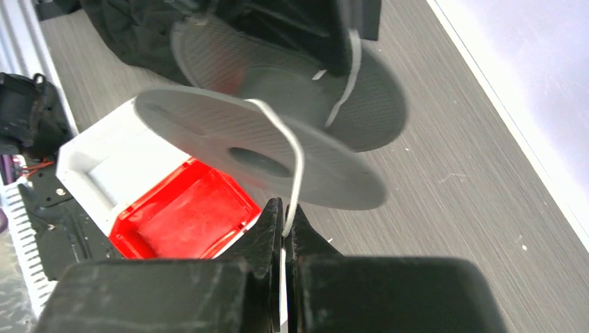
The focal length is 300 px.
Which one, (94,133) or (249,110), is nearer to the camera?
(249,110)

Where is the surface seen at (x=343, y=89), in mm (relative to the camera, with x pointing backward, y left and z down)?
(-201, -35, -54)

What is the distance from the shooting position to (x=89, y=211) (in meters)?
0.42

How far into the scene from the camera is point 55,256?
428mm

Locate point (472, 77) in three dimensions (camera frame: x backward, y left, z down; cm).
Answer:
(-58.8, -35.9, -18.4)

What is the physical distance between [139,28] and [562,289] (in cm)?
83.0

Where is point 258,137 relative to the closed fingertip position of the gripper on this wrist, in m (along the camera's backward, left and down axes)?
(-0.025, 0.016, -0.037)

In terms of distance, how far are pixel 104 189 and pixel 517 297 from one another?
689 millimetres

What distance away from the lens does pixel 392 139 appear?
0.858ft

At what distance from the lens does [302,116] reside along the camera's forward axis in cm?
19.2

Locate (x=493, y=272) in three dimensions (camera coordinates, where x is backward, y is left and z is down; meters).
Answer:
(-0.500, -0.341, 0.173)

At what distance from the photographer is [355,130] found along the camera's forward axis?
26.7 cm

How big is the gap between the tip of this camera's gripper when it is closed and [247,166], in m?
0.09

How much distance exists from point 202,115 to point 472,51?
2.081ft

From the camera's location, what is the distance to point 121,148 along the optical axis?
1.553 ft

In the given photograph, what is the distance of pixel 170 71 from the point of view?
0.50 meters

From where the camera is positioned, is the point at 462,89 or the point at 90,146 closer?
the point at 90,146

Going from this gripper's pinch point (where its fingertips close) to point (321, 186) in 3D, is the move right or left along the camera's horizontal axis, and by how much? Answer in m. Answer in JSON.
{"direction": "right", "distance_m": 0.025}

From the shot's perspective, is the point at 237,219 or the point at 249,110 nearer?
the point at 249,110

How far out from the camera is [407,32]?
1.953ft

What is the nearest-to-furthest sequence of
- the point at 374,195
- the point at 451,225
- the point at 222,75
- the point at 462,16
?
the point at 374,195 < the point at 222,75 < the point at 451,225 < the point at 462,16

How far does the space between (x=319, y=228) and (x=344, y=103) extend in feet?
0.96

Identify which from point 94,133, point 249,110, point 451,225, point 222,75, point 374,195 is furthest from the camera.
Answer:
point 451,225

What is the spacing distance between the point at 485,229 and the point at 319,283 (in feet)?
1.95

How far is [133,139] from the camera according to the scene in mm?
479

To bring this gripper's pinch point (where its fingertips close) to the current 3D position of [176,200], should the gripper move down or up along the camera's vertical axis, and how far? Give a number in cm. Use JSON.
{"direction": "down", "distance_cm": 3.0}

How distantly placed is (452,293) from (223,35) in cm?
19.4
